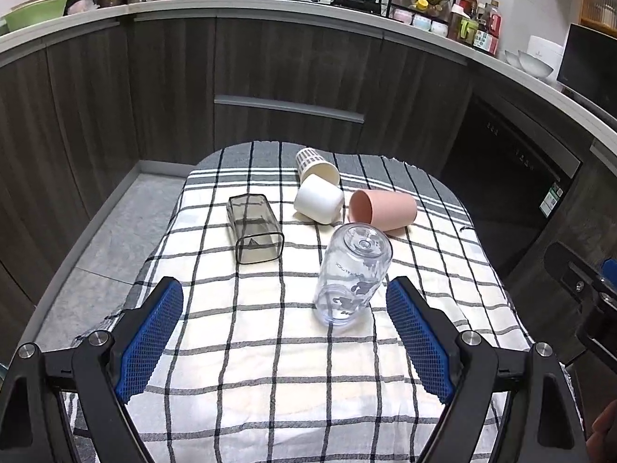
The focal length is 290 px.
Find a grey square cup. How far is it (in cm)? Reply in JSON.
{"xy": [254, 228], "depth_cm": 36.9}
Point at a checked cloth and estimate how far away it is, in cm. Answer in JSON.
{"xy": [287, 352], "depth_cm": 29.1}
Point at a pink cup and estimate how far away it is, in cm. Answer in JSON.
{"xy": [383, 210], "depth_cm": 42.2}
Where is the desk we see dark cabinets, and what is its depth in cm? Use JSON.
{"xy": [287, 72], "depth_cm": 94.8}
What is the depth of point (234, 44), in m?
0.890
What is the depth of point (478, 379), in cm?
5.1
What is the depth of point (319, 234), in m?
0.449
